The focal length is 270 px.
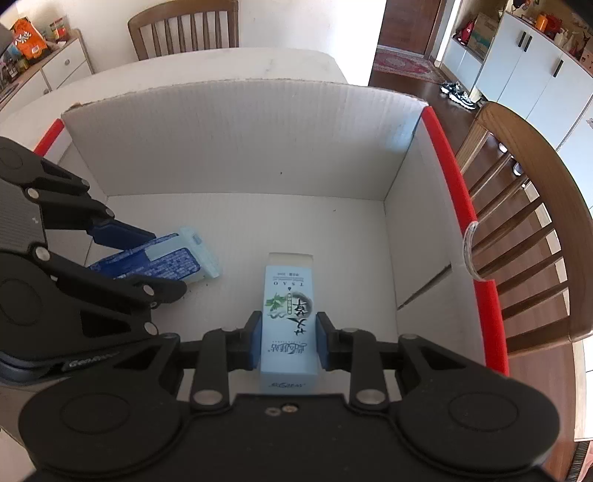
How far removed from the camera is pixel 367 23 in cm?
77.8

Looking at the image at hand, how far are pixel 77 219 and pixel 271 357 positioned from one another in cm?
13.0

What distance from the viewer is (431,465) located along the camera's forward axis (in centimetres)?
3.5

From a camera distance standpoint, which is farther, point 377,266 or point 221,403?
point 377,266

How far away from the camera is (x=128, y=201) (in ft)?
0.741

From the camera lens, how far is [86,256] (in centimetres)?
19.7

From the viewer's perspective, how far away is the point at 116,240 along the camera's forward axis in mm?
150

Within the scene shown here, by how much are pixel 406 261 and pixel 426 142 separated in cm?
8.1

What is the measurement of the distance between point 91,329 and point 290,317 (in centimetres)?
9.1

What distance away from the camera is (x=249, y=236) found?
0.214 metres

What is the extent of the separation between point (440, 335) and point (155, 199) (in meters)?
0.245

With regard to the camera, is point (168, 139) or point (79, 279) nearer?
point (79, 279)

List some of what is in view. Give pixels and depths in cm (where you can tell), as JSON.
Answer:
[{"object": "chair", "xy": [195, 9]}, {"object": "pale blue carton", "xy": [289, 315], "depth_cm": 13.4}, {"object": "table", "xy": [222, 66], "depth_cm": 35.2}, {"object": "white cardboard box", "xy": [237, 148], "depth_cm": 19.0}]

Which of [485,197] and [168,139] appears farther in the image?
[485,197]

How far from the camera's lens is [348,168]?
0.202 metres

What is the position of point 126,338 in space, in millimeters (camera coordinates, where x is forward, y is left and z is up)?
(87, 61, -32)

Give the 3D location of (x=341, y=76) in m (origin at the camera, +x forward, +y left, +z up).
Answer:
(0.347, -0.077, 0.265)

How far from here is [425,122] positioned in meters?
0.143
